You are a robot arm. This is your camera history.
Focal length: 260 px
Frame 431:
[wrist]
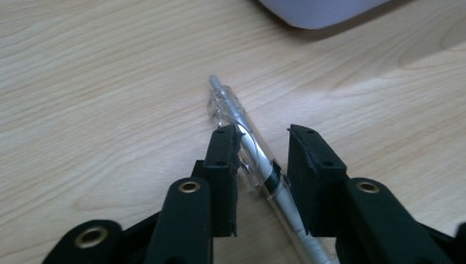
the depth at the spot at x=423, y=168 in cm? 11.2
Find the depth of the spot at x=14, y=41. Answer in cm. 16.0
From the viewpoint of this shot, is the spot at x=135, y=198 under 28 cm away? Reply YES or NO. YES.
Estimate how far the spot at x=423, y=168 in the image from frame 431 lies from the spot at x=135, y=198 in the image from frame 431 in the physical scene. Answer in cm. 12.8
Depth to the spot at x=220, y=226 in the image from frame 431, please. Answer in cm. 7.7
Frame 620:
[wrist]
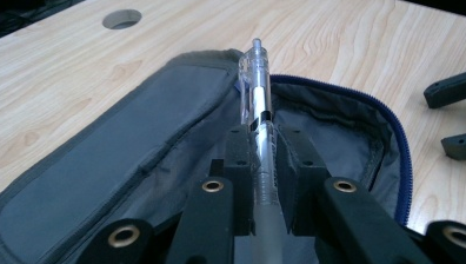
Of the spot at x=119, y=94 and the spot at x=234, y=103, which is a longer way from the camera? spot at x=119, y=94
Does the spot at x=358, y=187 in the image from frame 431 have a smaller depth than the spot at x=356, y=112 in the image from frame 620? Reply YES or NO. YES.
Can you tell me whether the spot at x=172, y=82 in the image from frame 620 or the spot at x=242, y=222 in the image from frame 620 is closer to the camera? spot at x=242, y=222 in the image from frame 620
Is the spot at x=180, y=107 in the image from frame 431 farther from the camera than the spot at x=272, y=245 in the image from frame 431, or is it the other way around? spot at x=180, y=107 in the image from frame 431
